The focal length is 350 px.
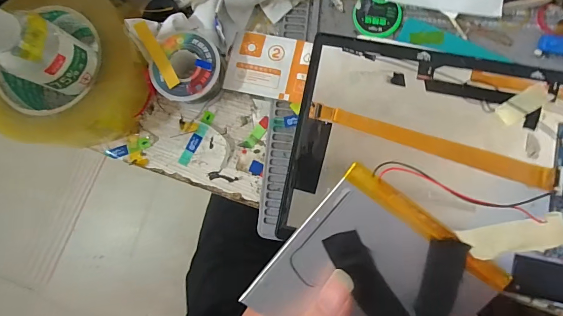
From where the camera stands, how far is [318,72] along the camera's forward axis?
0.877 ft

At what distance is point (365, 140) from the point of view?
26.4cm

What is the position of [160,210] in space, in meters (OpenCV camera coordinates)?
(-0.379, 0.163, 1.117)

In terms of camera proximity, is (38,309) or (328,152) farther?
(38,309)

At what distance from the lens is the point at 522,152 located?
0.818ft

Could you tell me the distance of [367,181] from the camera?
16.8 cm

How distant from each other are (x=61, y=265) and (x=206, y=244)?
798mm

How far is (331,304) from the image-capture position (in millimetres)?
171

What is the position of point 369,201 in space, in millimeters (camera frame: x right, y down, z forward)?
(42, 21, 171)

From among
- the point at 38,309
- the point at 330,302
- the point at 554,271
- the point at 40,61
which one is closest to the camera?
the point at 330,302

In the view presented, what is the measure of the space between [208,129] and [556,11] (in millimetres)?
286

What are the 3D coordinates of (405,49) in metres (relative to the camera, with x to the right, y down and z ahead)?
(0.093, -0.081, 0.262)

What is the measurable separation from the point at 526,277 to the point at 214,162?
0.238 meters

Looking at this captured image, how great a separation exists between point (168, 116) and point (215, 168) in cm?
6.1

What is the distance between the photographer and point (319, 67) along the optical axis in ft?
0.877

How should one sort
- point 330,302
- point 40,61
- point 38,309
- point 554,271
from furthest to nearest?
1. point 38,309
2. point 554,271
3. point 40,61
4. point 330,302

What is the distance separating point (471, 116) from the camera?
25.4cm

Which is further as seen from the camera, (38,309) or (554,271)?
(38,309)

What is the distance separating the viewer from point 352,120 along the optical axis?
264mm

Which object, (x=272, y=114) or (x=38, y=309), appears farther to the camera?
(x=38, y=309)

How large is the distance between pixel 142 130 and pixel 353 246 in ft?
0.665

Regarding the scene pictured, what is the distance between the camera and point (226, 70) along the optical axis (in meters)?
0.284

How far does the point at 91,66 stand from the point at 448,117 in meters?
0.259
